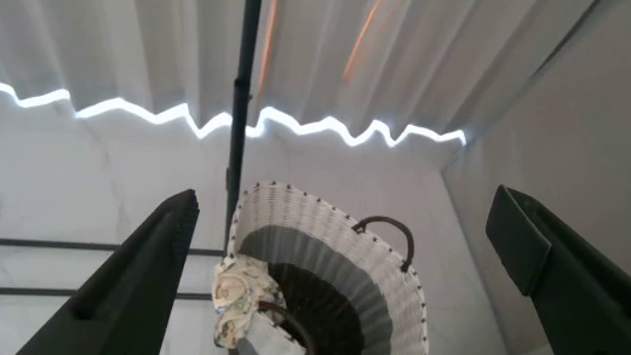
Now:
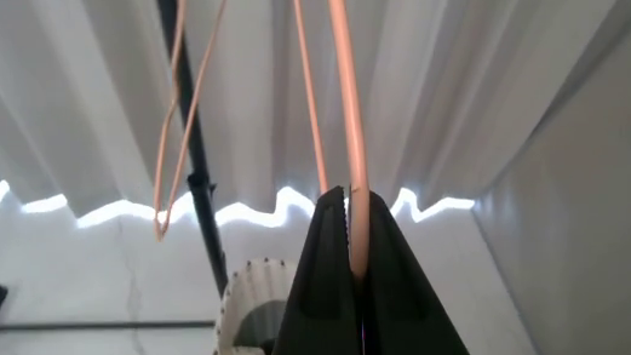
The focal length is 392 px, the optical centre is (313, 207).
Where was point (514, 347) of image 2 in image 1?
[467, 290]
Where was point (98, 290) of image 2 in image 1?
[85, 212]
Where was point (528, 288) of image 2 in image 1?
[484, 241]
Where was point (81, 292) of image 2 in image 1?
[67, 213]
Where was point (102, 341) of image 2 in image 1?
[90, 260]
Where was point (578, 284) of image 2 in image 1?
hidden
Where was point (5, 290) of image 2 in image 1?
out of view
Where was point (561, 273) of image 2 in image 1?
hidden
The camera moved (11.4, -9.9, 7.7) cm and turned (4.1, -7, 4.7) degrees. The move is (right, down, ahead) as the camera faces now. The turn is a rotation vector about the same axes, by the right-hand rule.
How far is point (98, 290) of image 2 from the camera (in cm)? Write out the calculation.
In image 1: (85, 212)
Lens distortion: small
With the camera's turn undone = (85, 212) rotated by (-4.1, 7, -4.7) degrees = (146, 255)
Parallax in x = 146 − 98 = 48 px
Pixels from centre = 146 − 313 = -167 px
Depth = (focal length × move right − pixels from centre × move ahead) ÷ parallax = (392 × 11.4 − (-167) × 7.7) ÷ 48 = (4468.8 − (-1285.9)) ÷ 48 = 5754.7 ÷ 48 = 119.9 cm
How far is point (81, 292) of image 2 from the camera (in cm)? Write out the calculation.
In image 1: (67, 213)
Lens distortion: small
With the camera's turn undone = (67, 213) rotated by (-4.1, 7, -4.7) degrees = (131, 257)
Parallax in x = 131 − 81 = 50 px
Pixels from centre = 131 − 313 = -182 px
Depth = (focal length × move right − pixels from centre × move ahead) ÷ parallax = (392 × 11.4 − (-182) × 7.7) ÷ 50 = (4468.8 − (-1401.4)) ÷ 50 = 5870.2 ÷ 50 = 117.4 cm
